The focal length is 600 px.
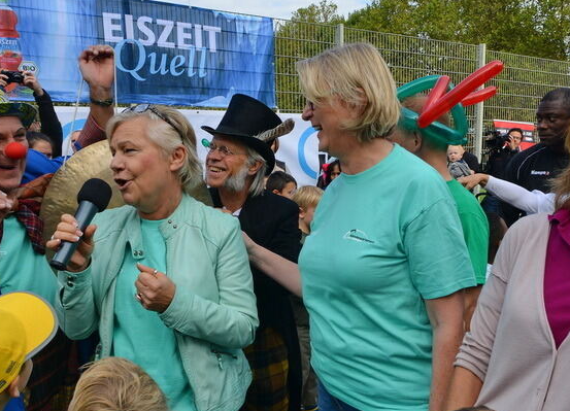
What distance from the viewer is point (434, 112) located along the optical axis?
2525 millimetres

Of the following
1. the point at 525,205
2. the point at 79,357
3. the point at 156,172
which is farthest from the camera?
the point at 525,205

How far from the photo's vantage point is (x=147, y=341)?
2.18m

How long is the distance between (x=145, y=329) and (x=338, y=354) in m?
0.71

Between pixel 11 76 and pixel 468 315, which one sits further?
pixel 11 76

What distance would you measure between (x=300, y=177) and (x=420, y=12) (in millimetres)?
25056

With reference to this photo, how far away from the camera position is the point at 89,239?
2087mm

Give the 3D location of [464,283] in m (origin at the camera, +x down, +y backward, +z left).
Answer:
(0.25, -1.82, -0.56)

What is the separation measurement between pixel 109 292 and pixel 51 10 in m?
5.83

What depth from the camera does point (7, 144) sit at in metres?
2.32

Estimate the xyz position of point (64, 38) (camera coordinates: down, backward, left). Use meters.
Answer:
(-1.87, -7.16, 2.48)

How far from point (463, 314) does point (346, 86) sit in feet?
2.79

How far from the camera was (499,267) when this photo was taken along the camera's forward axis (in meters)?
1.62

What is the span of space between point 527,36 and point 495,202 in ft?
83.1

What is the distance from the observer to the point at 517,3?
2887 centimetres

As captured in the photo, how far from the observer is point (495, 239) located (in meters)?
4.96

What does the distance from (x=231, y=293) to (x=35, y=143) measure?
3.14 m

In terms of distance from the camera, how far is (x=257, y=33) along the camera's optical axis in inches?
335

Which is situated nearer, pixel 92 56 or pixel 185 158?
pixel 185 158

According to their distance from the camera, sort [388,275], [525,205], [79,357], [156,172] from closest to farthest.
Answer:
1. [388,275]
2. [156,172]
3. [79,357]
4. [525,205]

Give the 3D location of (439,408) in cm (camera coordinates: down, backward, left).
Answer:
(64, -180, -49)

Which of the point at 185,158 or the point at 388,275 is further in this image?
the point at 185,158

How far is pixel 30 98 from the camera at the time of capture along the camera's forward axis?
634cm
